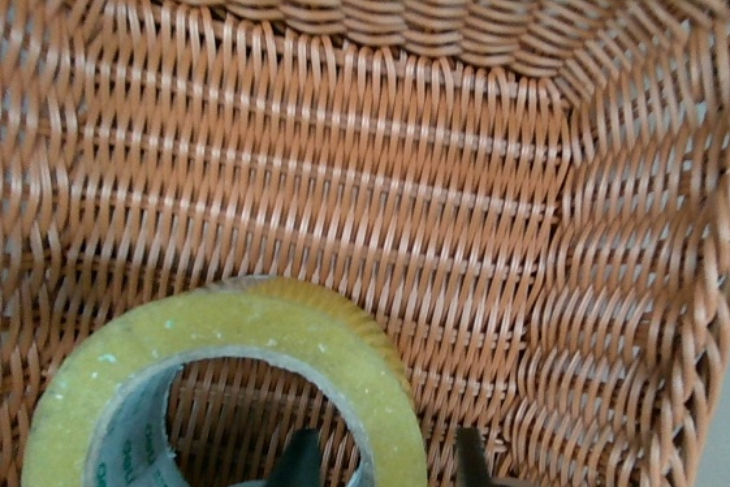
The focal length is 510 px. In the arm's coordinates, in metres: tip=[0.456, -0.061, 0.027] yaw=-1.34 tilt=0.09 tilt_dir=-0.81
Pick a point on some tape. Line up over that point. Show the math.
Tape: at (247, 315)
Spot straight below the gripper: (386, 454)
Offset right in the image ≈ -0.036 m
Offset up in the image ≈ 0.051 m
Image right, in the arm's axes = (cos(yaw), sin(yaw)) = (cos(-1.34), sin(-1.34)) = (0.229, -0.973)
Image up, in the arm's axes = (-sin(yaw), cos(yaw)) = (0.973, 0.229)
Move = offset right × image right + offset up × image up = -0.036 × (0.229, -0.973) + 0.051 × (0.973, 0.229) = (0.041, 0.047) m
New position = tip + move = (0.456, -0.061) + (0.041, 0.047) = (0.497, -0.014) m
Length of the move = √(0.041² + 0.047²) = 0.062 m
Lined up before moving (within 0.02 m)? 0.062 ≥ 0.02, so no
